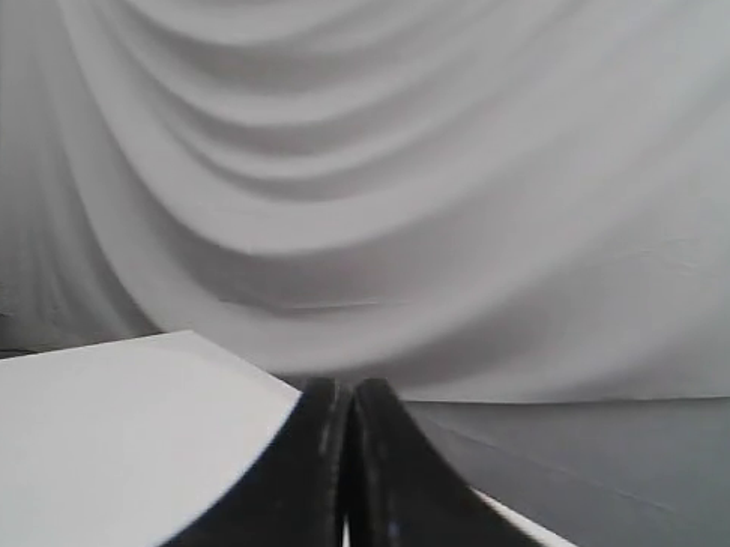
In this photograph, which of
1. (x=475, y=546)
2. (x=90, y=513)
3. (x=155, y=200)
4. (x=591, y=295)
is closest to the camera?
(x=475, y=546)

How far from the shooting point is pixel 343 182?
1.286 metres

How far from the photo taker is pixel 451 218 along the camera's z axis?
3.990 ft

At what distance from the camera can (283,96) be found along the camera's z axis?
130.3 cm

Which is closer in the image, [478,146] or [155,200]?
[478,146]

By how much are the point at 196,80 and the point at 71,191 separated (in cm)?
51.9

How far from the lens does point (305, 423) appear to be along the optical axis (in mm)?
99

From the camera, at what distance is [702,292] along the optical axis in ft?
3.475

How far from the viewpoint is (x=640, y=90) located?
3.477ft

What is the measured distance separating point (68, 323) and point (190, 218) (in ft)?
1.974

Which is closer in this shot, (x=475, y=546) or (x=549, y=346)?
(x=475, y=546)

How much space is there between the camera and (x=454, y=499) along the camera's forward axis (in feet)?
0.264

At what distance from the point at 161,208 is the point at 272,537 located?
1495mm

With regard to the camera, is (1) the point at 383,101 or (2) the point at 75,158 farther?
(2) the point at 75,158

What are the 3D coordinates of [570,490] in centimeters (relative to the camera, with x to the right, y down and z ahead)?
(33.7, 35.8, 124.6)

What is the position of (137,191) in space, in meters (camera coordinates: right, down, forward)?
(-0.479, -0.172, 1.542)

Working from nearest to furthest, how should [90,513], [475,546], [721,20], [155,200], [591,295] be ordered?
1. [475,546]
2. [90,513]
3. [721,20]
4. [591,295]
5. [155,200]

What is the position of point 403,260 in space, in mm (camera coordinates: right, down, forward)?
(65, -22, 1268)

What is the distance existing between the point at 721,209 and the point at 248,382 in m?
0.686

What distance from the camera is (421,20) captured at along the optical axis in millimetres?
1157

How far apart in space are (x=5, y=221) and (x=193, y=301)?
2.640 feet

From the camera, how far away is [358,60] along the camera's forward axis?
3.994 feet

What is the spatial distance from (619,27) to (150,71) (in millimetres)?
878
